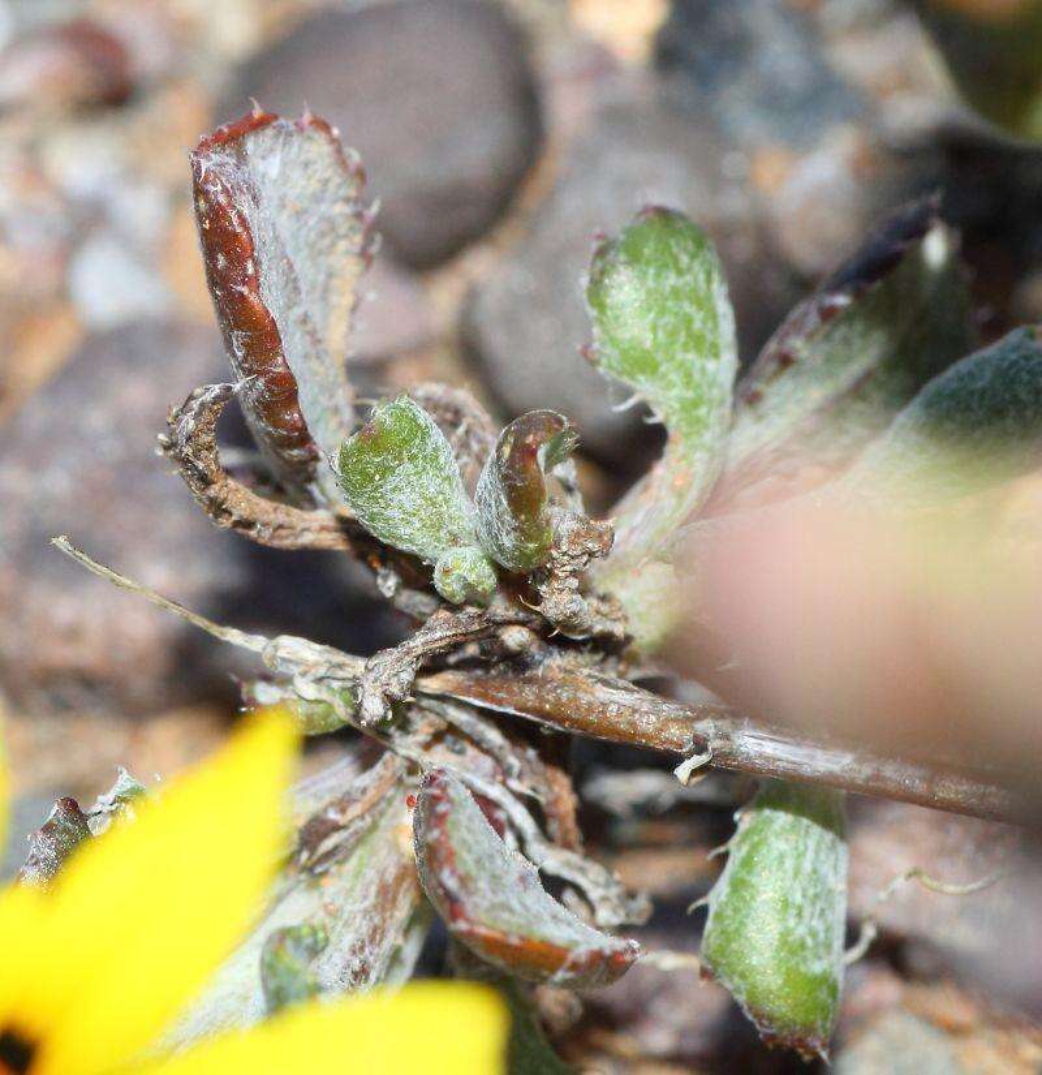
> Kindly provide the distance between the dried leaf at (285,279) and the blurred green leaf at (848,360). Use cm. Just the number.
2.9
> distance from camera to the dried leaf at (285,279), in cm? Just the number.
8.7
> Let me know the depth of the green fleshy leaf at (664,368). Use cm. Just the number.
9.3
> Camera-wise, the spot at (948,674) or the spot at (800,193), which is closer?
spot at (948,674)
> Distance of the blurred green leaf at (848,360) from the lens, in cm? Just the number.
9.8
